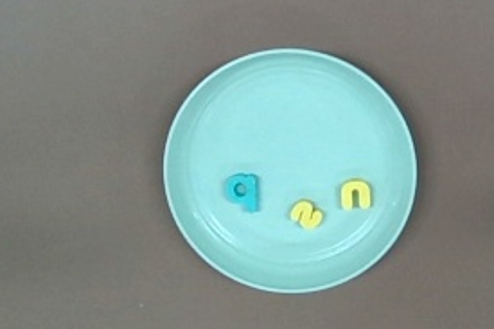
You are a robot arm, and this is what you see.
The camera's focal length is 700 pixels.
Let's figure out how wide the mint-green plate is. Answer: approx. 19.6 centimetres
